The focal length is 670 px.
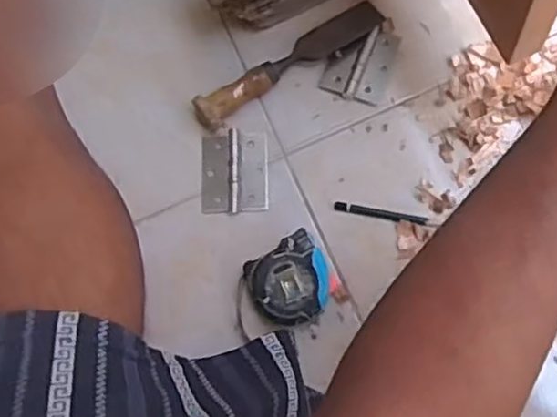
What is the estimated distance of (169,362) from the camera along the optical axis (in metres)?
0.53

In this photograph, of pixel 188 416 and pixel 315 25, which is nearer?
pixel 188 416

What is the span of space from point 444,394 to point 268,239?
349 mm

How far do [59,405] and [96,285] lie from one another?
10.6 centimetres

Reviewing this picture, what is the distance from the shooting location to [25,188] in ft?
1.78

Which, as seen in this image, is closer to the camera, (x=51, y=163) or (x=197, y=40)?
(x=51, y=163)

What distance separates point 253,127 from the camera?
0.64m

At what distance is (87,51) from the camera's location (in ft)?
2.19

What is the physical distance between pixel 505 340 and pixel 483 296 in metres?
0.02

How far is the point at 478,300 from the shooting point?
29.0cm

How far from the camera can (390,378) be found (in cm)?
29.6

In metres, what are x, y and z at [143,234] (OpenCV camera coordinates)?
(-0.117, 0.024, 0.628)

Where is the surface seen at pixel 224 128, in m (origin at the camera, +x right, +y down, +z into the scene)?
(-0.047, -0.075, 0.646)

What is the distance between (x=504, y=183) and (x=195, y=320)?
0.38m

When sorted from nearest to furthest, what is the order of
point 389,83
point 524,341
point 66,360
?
point 524,341 → point 66,360 → point 389,83

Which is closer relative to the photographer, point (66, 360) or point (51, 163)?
point (66, 360)

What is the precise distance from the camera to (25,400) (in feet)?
1.48

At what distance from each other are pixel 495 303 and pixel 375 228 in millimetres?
319

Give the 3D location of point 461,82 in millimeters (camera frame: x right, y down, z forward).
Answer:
(176, -121, 619)

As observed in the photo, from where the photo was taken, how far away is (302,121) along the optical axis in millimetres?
634

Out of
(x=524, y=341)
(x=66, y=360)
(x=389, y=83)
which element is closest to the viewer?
(x=524, y=341)

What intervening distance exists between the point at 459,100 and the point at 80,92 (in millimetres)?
353

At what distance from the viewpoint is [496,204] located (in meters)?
0.30
